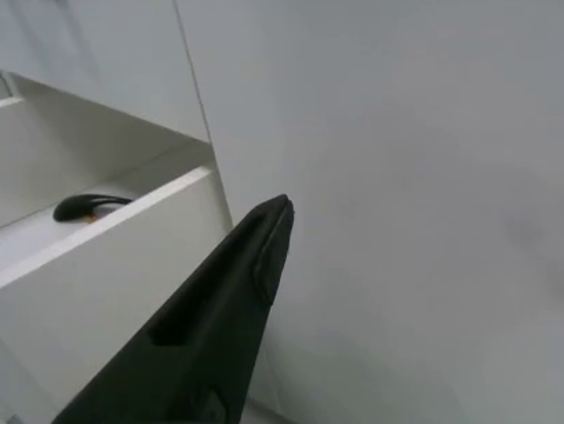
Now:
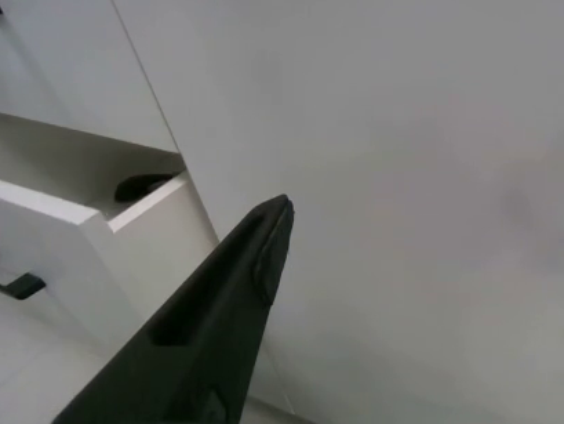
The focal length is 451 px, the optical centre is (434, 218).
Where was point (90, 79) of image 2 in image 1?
[134, 63]
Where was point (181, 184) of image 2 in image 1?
[206, 173]
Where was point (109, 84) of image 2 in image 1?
[152, 71]
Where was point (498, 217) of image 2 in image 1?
[518, 244]
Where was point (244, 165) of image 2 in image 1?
[273, 163]
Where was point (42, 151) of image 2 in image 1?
[69, 125]
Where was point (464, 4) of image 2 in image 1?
[514, 39]
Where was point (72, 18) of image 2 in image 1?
[128, 5]
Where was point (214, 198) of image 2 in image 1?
[237, 192]
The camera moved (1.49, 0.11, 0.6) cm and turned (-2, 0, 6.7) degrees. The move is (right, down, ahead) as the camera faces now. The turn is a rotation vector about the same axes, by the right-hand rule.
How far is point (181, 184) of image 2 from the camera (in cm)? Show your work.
In image 1: (206, 173)
Lens distortion: small
Corrected for the turn = (206, 173) rotated by (2, 0, -6.7) degrees = (201, 184)
Disparity in x = 201 - 181 = 20 px
Pixels from centre = 201 - 434 = -233 px
Depth = (focal length · move right - pixels from centre · move ahead) / disparity = (451 · 1.49 - (-233) · 0.6) / 20 = (671.99 - (-139.8)) / 20 = 811.79 / 20 = 40.6 cm
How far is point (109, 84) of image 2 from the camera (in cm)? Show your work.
In image 1: (152, 71)
Lens distortion: small
Corrected for the turn = (152, 71) rotated by (2, 0, -6.7) degrees = (133, 88)
Disparity in x = 133 - 109 = 24 px
Pixels from centre = 133 - 434 = -301 px
Depth = (focal length · move right - pixels from centre · move ahead) / disparity = (451 · 1.49 - (-301) · 0.6) / 24 = (671.99 - (-180.6)) / 24 = 852.59 / 24 = 35.5 cm
